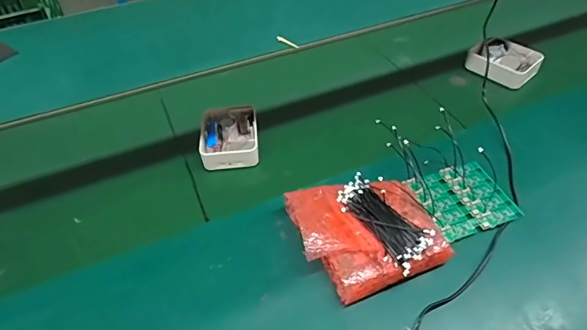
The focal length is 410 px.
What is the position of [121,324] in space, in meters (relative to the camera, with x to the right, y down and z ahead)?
(-0.232, 0.215, 0.558)

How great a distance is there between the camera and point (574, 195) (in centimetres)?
75.6

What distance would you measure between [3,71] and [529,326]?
1.128 metres

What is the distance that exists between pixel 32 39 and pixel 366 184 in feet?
3.015

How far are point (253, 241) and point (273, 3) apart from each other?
0.718m

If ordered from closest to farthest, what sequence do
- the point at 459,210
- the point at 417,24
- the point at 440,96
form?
the point at 459,210 < the point at 440,96 < the point at 417,24

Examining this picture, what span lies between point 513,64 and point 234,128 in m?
0.584

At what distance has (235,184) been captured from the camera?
711 mm

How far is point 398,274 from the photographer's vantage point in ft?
1.748

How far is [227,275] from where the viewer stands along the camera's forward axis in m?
0.582

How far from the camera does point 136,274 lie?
59.4 centimetres

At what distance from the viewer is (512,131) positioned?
2.682ft

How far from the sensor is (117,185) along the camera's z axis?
713 mm

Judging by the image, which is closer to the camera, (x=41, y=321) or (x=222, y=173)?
(x=41, y=321)

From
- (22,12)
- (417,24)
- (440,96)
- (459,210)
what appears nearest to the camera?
(459,210)

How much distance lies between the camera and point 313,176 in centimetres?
69.6

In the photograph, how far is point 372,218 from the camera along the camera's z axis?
566 mm

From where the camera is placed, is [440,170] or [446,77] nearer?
[440,170]

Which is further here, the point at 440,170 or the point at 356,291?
the point at 440,170

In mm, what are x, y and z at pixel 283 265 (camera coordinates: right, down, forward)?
(-14, 139, 575)

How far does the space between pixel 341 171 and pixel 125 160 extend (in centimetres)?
40.1

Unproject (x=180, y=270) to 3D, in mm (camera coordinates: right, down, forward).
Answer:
(-162, 151, 593)

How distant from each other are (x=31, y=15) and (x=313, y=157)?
1.053 m
